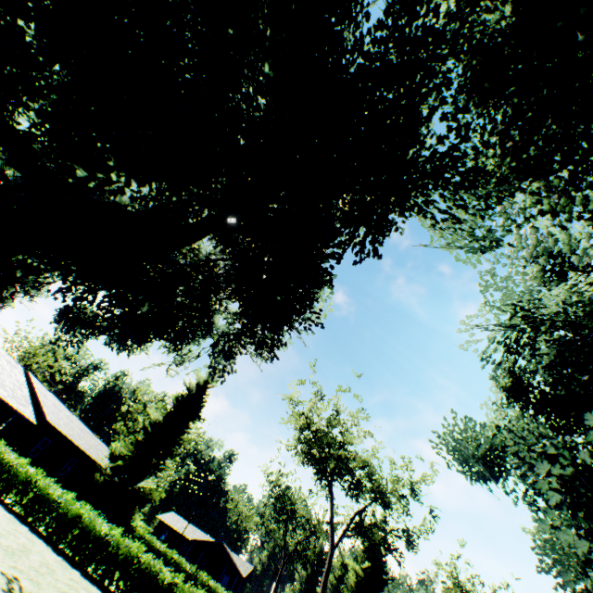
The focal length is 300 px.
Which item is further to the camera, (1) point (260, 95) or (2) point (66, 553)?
(2) point (66, 553)

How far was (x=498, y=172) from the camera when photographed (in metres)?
12.8

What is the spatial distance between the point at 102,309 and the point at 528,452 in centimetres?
2290

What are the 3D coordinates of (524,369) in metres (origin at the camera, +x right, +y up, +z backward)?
(11.98, -3.82, -15.55)

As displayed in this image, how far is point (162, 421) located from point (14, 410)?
71.7 ft

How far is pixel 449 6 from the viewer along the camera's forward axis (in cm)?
1148

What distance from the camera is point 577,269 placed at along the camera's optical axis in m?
16.3

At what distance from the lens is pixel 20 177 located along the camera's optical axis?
25750 millimetres

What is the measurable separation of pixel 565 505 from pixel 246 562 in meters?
70.3

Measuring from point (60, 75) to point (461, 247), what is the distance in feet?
67.5

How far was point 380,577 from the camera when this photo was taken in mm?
33688

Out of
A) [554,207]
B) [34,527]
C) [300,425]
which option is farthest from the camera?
[300,425]

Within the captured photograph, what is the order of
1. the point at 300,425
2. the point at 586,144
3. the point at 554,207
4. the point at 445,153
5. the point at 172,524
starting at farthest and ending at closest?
the point at 172,524
the point at 300,425
the point at 554,207
the point at 586,144
the point at 445,153

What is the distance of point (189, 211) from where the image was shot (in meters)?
19.8

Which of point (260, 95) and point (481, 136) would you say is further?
point (481, 136)

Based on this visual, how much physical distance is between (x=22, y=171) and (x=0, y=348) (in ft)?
48.5

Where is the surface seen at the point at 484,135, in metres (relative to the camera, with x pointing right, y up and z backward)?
(7.71, 6.60, -12.18)

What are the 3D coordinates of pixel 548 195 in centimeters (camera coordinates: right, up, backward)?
(921, 368, -1085)

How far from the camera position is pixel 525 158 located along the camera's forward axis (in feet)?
40.0

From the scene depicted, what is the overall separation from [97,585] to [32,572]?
17.7ft

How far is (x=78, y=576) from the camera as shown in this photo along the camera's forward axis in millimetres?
13672

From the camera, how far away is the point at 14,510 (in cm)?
1697

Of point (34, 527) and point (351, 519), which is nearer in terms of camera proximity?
point (34, 527)
